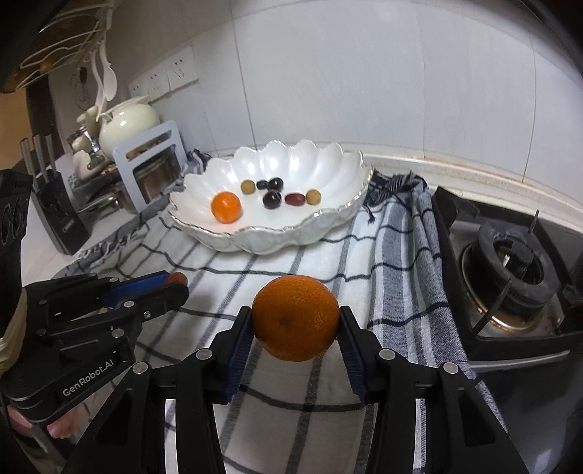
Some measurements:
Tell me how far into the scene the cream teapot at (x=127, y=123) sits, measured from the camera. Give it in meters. About 0.315 m
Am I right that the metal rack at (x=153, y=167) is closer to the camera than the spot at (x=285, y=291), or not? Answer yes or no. No
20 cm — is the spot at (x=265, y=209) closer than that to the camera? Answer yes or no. No
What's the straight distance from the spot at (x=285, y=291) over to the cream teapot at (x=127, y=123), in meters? About 0.496 m
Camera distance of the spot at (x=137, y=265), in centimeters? About 28.6 cm
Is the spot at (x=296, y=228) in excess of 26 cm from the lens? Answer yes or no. No
